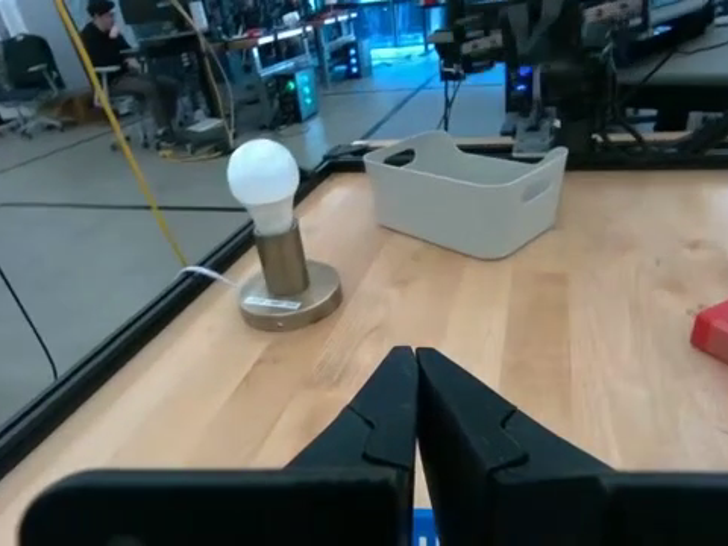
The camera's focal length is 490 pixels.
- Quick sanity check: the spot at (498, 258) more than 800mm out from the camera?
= No.
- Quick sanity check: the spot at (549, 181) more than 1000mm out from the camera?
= No.
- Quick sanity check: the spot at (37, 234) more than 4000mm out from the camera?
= No.
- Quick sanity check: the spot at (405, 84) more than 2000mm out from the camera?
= Yes.
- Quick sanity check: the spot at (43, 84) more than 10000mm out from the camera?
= No.
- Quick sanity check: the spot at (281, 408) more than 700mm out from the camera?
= No.
